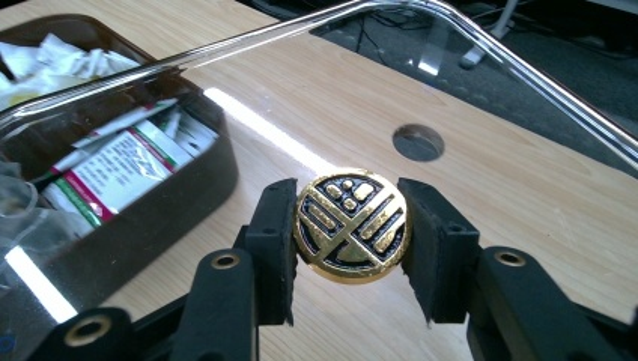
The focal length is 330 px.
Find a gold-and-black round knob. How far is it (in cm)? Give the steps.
Pixel: (351, 224)
Edges: (352, 169), (352, 277)
Span in the image = 277 - 169 = 108 px
True span ≈ 3.1 cm
Distance from the camera = focal length * true span / span in the image = 330 * 3.1 / 108 = 9.5 cm
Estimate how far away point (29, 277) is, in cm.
16.4
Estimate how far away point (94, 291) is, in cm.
20.4
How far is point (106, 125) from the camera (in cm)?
24.5
